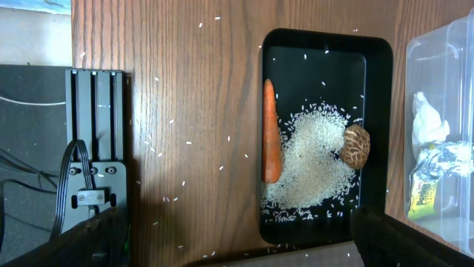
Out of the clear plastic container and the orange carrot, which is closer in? The orange carrot.
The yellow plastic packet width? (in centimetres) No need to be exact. 3 cm.
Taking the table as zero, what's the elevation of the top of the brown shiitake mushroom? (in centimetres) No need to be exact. 3 cm.
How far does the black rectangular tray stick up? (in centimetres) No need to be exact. 3 cm.
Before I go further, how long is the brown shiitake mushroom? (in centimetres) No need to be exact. 6 cm.
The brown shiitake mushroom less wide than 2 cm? Nope.
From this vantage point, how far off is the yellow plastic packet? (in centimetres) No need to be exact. 38 cm.
